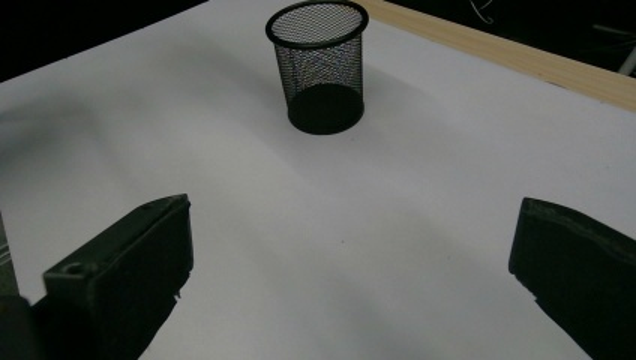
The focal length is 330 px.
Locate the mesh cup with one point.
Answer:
[323,63]

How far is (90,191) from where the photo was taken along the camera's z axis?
0.321 meters

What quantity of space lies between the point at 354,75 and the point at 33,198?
0.340 metres

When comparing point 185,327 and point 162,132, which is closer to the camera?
point 185,327

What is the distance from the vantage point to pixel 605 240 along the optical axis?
6.6 cm

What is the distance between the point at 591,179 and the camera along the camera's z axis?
10.35 inches

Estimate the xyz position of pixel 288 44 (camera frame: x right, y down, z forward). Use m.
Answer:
(-0.023, -0.110, 0.264)

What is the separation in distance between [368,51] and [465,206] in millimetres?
257

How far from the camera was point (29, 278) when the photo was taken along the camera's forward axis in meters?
0.267

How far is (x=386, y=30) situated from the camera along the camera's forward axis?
456 mm

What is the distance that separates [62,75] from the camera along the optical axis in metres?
0.482

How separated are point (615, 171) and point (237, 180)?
322 mm

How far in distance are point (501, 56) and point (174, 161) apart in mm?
423

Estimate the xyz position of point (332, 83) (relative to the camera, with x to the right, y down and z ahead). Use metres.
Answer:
(0.013, -0.087, 0.292)

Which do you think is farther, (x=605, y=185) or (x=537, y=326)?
(x=605, y=185)

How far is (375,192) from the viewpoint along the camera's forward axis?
0.916 ft

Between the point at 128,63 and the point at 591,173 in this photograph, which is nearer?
the point at 591,173

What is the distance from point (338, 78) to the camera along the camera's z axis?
0.954 feet
